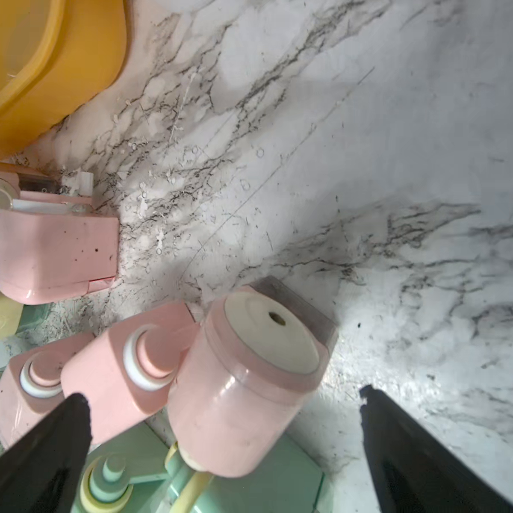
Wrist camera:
* **remaining gripper advance to the pink pencil sharpener @ (28, 394):** 0.087 m
* **end effector lateral offset to the pink pencil sharpener @ (28, 394):** 0.152 m to the left
